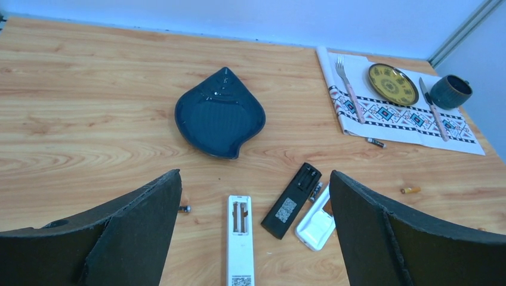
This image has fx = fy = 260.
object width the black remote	3.8 cm.
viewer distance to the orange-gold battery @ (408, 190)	50.9 cm.
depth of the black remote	40.6 cm.
